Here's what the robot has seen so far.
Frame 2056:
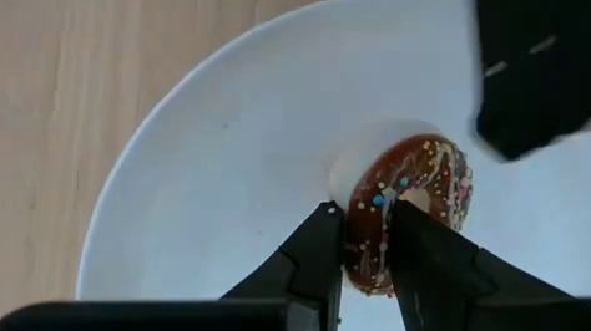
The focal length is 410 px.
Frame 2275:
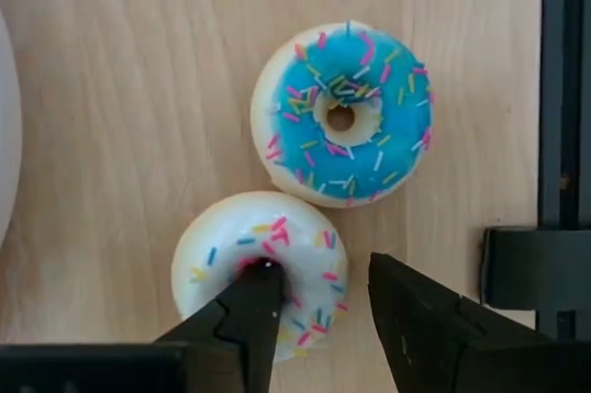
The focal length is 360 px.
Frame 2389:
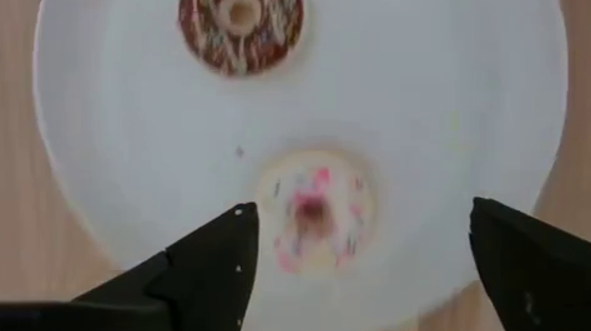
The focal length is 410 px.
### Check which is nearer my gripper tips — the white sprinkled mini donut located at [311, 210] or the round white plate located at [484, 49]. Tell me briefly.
closer: the white sprinkled mini donut

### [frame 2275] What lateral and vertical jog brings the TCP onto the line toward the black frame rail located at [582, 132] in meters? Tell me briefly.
Roughly 0.09 m right and 0.04 m up.

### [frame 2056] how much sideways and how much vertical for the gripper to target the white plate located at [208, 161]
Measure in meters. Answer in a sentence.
The offset is 0.05 m left and 0.01 m up.

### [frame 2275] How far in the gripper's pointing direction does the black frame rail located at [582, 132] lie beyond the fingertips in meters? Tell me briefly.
Looks like 0.02 m.

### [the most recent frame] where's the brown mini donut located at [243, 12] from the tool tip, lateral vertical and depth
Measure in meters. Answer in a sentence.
Move 0.04 m left, 0.05 m up and 0.06 m forward.

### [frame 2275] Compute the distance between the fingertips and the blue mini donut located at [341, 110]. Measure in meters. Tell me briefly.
0.05 m from the fingertips.

